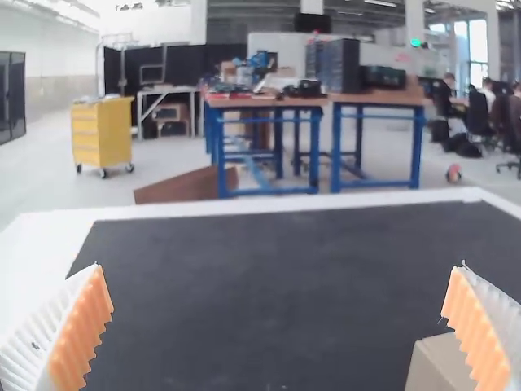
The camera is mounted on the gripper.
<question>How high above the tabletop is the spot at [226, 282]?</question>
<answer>0.0 centimetres</answer>
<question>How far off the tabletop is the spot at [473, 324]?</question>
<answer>23.5 centimetres</answer>
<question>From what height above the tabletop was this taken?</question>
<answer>29.5 centimetres</answer>
